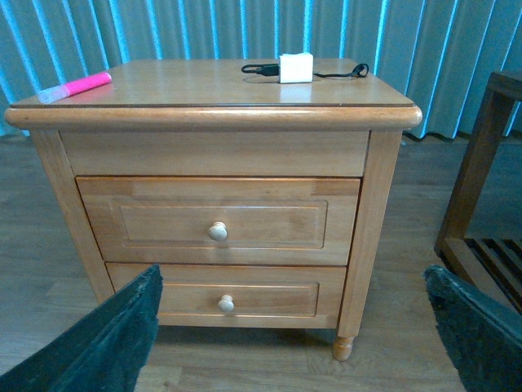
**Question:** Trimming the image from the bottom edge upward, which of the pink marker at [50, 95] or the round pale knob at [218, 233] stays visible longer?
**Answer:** the pink marker

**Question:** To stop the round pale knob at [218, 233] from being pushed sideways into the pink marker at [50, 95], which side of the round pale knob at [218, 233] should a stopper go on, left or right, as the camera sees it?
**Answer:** left

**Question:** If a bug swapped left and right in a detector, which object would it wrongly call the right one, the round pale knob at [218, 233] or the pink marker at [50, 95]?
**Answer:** the pink marker

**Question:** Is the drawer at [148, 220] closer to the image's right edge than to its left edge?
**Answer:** no

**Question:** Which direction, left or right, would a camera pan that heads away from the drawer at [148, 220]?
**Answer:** right

